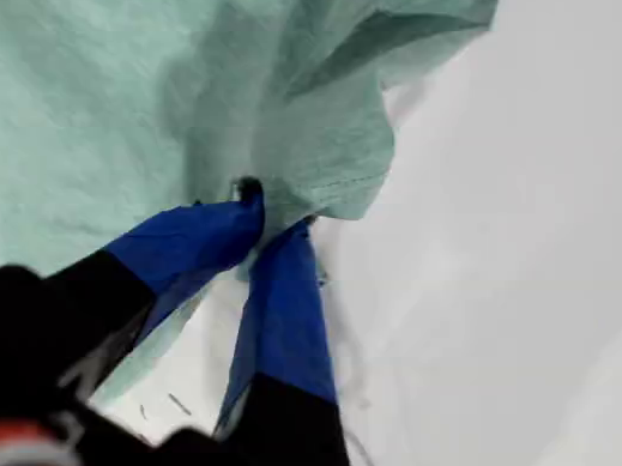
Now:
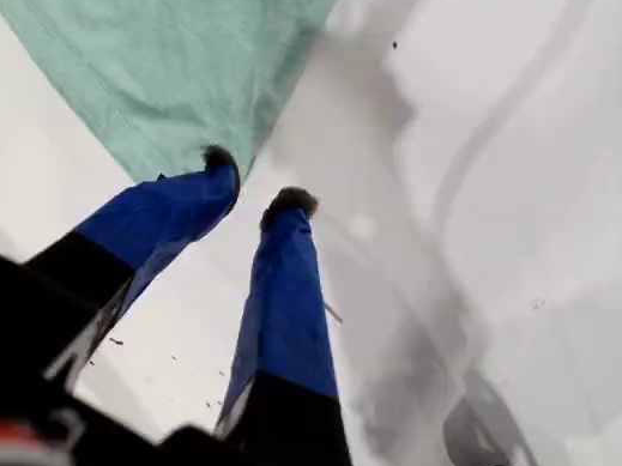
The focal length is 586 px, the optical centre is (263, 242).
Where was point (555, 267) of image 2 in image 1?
[356, 333]
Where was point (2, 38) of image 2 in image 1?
out of view
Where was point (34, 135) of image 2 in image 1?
out of view
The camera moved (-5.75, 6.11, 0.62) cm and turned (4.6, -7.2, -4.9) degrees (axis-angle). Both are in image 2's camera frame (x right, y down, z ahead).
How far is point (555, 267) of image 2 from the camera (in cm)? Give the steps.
Same point in image 1: (356, 333)
Lens distortion: small
With the camera's turn undone = (356, 333) rotated by (-4.6, 7.2, 4.9) degrees = (425, 396)
Shift in x = 425 - 555 = -130 px
Pixels from centre = 425 - 263 = 162 px
Depth = (focal length * move right - pixels from centre * move ahead) / shift = (586 * (-5.75) - 162 * 0.62) / (-130) = (-3369.5 - 100.44) / (-130) = -3469.94 / (-130) = 26.7 cm
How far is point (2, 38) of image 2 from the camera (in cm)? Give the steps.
Same point in image 1: out of view, so can't triangulate
Estimated depth ≈ 36.4 cm
